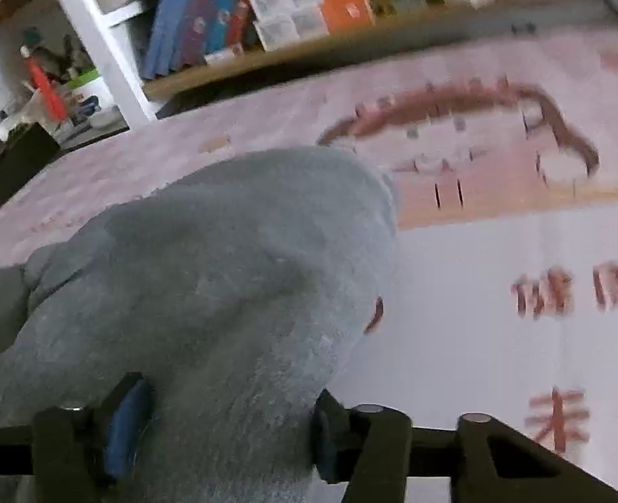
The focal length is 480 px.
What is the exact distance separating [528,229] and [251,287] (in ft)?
0.536

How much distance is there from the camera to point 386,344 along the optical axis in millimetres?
204

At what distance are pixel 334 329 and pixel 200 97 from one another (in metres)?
0.638

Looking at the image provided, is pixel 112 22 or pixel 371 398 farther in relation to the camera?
pixel 112 22

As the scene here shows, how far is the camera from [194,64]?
672 mm

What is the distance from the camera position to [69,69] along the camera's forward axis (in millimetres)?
800

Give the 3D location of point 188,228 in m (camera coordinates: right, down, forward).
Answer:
(-0.037, -0.007, 0.150)

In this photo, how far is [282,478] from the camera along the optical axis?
0.326ft

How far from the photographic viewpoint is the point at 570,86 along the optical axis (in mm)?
344

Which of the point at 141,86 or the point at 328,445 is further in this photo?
the point at 141,86

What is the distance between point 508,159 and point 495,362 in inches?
6.18

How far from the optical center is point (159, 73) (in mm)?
693

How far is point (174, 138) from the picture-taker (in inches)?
21.47

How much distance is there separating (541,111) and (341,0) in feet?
1.011

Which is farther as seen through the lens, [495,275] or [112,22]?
[112,22]

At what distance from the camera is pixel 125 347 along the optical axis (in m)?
0.122

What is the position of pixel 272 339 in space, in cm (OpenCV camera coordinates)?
(-0.9, 2.1, 11.8)
